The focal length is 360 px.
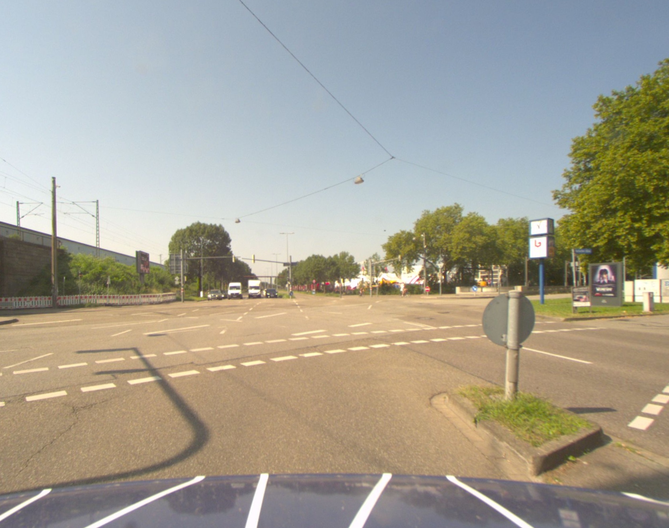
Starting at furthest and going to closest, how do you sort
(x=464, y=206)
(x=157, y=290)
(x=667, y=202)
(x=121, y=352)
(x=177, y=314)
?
(x=464, y=206) > (x=157, y=290) > (x=667, y=202) > (x=177, y=314) > (x=121, y=352)

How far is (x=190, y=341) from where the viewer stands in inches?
395

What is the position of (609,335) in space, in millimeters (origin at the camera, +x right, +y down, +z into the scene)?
(8428, 2351, 13269)

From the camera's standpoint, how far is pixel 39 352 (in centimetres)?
806

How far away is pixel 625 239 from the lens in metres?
30.8

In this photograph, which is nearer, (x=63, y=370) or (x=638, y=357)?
(x=63, y=370)

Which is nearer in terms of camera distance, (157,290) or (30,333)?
(30,333)

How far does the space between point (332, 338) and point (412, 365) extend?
3.91 m

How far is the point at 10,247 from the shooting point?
27.6 m

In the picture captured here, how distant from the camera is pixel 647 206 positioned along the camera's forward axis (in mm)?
29623

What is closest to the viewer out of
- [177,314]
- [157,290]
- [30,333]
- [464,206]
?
[30,333]

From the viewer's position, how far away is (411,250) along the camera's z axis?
72.9 metres

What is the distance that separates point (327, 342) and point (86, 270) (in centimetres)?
3522

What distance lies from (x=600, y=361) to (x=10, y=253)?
3924 cm

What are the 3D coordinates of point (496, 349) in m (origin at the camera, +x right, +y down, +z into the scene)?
(1.66, 0.93, 4.21)

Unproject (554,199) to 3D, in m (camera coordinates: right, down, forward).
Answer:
(19.13, -5.56, 37.91)

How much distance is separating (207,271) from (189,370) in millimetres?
61360

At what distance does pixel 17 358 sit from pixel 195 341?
4.41 m

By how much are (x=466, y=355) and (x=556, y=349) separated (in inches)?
111

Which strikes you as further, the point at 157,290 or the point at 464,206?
the point at 464,206

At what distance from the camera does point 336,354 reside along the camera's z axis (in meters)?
8.59

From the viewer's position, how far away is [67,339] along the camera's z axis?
1018 centimetres

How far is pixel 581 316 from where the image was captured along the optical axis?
1767 centimetres
